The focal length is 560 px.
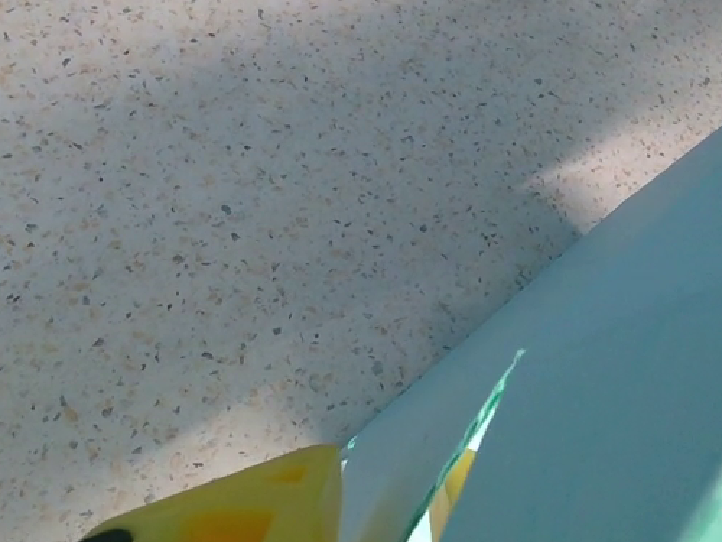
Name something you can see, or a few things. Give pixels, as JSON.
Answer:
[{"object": "lid", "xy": [667, 354]}]

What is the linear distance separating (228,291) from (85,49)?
12.1 centimetres

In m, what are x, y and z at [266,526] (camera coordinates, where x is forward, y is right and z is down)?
(0.070, -0.012, 0.032)

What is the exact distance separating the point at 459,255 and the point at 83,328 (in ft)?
0.472

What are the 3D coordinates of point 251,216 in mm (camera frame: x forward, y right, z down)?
(221, -43, -21)

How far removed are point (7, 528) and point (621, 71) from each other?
33.1 cm

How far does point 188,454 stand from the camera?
0.185m

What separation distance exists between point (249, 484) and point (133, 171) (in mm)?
173

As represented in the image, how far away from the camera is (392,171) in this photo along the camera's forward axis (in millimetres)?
242

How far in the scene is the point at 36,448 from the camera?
6.97 inches

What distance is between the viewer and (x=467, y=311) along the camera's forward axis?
0.225 m

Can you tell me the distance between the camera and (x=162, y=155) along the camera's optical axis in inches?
8.78

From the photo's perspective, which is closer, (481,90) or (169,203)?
(169,203)

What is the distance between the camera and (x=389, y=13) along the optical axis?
276mm

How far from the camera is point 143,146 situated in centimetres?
22.3

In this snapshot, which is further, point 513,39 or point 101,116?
point 513,39

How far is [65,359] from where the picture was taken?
18.8 centimetres

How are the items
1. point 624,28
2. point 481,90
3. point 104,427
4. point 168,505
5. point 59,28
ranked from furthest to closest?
point 624,28, point 481,90, point 59,28, point 104,427, point 168,505
